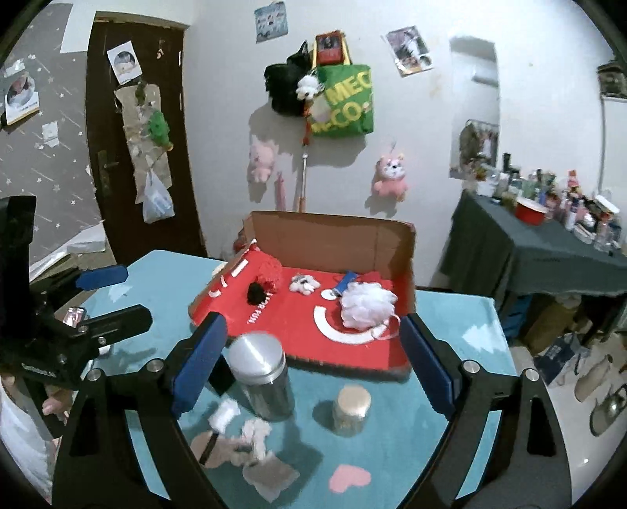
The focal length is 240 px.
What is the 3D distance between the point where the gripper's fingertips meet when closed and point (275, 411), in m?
0.19

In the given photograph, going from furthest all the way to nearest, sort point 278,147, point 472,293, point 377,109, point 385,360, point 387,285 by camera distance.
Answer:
point 278,147, point 377,109, point 472,293, point 387,285, point 385,360

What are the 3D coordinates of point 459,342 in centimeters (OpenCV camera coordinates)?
(25.8, 16.2, 34.1)

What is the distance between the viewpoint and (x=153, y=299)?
0.47 metres

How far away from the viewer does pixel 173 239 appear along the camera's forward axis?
1.55m

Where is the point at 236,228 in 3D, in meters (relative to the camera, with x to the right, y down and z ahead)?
(-0.562, -0.163, 1.743)

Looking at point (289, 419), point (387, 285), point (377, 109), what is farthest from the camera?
point (377, 109)

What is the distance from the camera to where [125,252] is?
3.714 feet

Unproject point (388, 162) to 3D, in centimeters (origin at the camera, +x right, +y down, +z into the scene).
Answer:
(40.1, -45.2, 115.2)

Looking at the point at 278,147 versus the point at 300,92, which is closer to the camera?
the point at 300,92

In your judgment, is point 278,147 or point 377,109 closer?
point 377,109

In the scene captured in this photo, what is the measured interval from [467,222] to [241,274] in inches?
42.96

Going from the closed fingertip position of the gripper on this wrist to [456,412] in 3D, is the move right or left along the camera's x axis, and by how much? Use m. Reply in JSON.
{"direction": "right", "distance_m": 0.041}

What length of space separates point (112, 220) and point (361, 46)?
1.67m

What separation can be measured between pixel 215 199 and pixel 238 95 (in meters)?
0.78

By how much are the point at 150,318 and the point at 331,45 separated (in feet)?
4.38

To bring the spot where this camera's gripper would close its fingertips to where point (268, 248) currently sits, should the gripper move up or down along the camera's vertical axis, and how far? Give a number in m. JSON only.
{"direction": "up", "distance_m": 0.039}

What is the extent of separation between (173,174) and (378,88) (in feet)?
4.68

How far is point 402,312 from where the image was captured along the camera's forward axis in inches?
15.63

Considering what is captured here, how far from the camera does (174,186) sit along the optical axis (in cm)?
148.3

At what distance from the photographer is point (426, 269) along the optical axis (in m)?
1.44

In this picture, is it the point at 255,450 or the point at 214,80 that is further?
the point at 214,80

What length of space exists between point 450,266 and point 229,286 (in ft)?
4.20

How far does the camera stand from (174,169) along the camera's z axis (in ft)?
4.77

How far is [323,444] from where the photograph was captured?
0.22 m

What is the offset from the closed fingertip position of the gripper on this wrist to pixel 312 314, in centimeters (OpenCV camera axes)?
(0.2, 8.2, 30.1)

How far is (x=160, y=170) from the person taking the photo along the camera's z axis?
4.247ft
